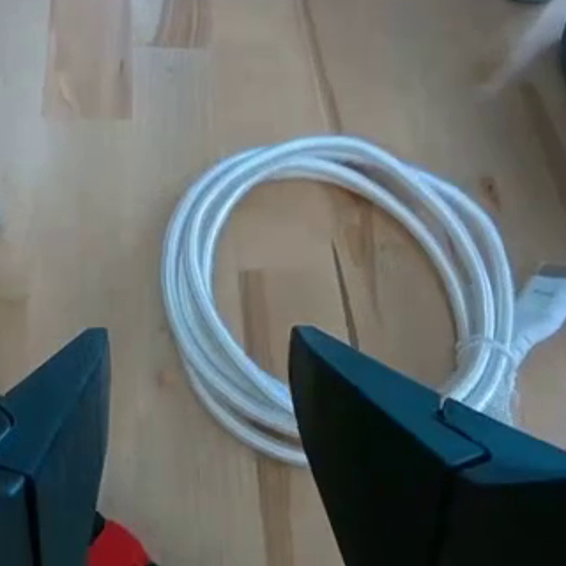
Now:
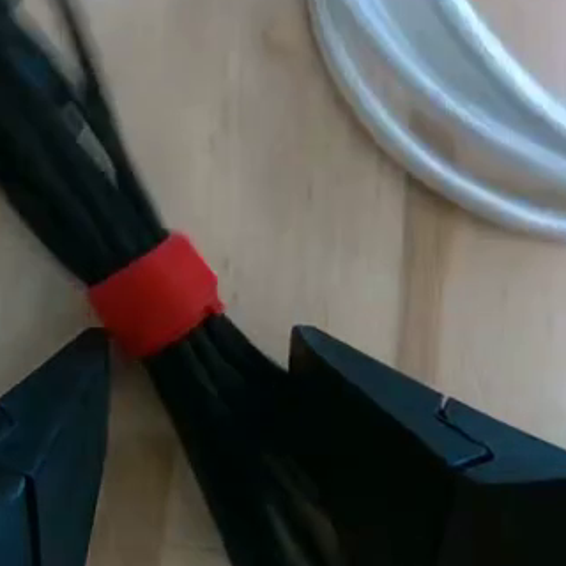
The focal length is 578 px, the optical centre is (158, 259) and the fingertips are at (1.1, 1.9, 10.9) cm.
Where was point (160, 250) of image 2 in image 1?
[103, 533]
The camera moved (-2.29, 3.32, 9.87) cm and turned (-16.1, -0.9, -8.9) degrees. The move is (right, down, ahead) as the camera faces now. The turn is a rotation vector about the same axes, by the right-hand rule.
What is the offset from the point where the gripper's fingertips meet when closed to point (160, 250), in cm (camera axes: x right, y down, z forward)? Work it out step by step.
In image 1: (103, 533)
Lens distortion: small
With the camera's turn undone = (103, 533) rotated by (16.1, 0.9, 8.9) degrees = (90, 344)
Parallax in y = 344 - 250 = 94 px
Pixels from centre = 344 - 259 = 85 px
Depth = (focal length * move down - pixels from centre * move ahead) / parallax = (578 * 3.32 - 85 * 9.87) / 94 = (1918.96 - 838.95) / 94 = 1080.01 / 94 = 11.5 cm
Right of the camera = (x - centre x) * depth / focal length = (160 - 158) * 11.5 / 578 = 0.0 cm
Down from the camera = (y - centre y) * depth / focal length = (250 - 259) * 11.5 / 578 = -0.2 cm
From the fingertips = (right, down, depth) - fingertips = (0.0, -0.2, 11.5) - (1.1, 1.9, 10.9) = (-1.1, -2.1, 0.6) cm
Would the fingertips close on that exact spot? maybe
